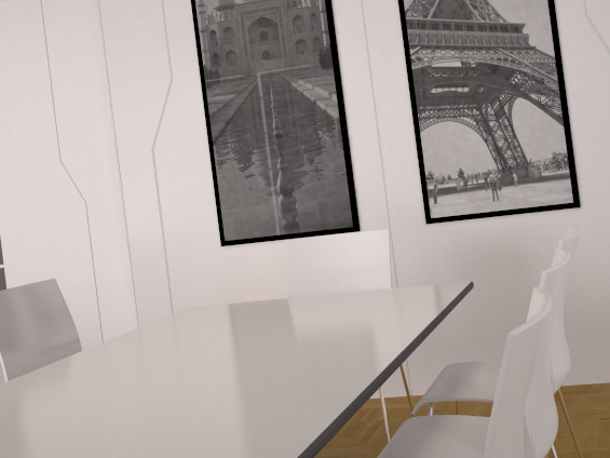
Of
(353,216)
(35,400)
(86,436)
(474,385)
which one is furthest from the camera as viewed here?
(353,216)

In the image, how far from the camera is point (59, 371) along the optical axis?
2999 mm

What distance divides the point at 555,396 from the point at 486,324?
506 millimetres

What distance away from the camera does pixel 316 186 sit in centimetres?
506

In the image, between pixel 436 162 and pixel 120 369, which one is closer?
pixel 120 369

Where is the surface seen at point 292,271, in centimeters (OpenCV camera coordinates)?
(-5, 18, 421)

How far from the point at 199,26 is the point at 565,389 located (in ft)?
8.82

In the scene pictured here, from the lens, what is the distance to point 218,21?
515cm

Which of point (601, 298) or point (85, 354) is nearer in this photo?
point (85, 354)

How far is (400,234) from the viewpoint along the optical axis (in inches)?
195

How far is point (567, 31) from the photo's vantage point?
4.59 metres

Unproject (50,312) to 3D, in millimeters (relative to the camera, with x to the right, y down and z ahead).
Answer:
(-981, 318, 3857)

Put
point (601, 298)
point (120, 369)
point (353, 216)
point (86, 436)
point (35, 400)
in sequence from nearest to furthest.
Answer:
point (86, 436) < point (35, 400) < point (120, 369) < point (601, 298) < point (353, 216)

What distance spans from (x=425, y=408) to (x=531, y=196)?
3.83ft

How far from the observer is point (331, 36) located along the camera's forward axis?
4.96 meters

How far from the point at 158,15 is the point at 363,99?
126cm

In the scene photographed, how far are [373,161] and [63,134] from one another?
192 cm

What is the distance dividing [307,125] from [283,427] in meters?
3.21

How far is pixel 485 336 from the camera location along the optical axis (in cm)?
487

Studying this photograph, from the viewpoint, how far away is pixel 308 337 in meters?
2.96

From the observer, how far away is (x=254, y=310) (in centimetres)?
372

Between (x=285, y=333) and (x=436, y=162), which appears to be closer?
(x=285, y=333)

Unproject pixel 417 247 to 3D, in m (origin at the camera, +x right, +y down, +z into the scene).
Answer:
(0.58, 0.10, 4.94)
